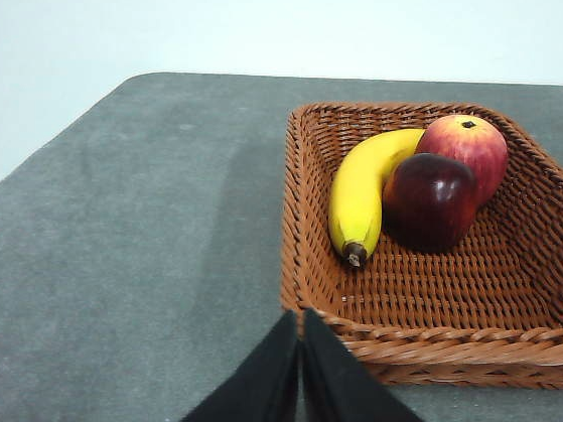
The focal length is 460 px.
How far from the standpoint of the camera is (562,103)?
626 mm

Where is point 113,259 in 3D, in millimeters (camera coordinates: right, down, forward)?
(-120, 35, 333)

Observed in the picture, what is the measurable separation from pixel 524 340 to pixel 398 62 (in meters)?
0.589

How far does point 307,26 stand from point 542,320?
1.775 ft

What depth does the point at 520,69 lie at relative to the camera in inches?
27.14

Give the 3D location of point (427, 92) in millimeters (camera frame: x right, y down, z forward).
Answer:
(213, -174, 663)

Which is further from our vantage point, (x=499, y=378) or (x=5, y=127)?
(x=5, y=127)

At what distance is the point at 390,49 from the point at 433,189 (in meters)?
0.459

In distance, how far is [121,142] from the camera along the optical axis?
19.86 inches

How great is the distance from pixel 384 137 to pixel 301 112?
0.255 feet

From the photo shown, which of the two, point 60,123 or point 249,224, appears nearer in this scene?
point 249,224

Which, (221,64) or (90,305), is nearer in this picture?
(90,305)

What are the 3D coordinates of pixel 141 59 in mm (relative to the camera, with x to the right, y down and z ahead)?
(-214, -232, 715)

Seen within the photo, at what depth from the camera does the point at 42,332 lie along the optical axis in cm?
27.4

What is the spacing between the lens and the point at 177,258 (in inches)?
13.17

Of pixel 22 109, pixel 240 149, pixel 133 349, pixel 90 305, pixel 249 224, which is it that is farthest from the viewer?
pixel 22 109

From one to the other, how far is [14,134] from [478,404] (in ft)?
2.664

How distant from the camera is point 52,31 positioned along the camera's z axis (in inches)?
27.26

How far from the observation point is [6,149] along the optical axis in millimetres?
804

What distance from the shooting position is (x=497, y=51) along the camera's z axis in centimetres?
67.7

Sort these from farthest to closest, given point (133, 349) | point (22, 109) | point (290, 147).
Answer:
point (22, 109)
point (290, 147)
point (133, 349)

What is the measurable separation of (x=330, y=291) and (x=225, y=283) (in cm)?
7.8

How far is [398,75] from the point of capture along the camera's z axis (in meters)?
0.707
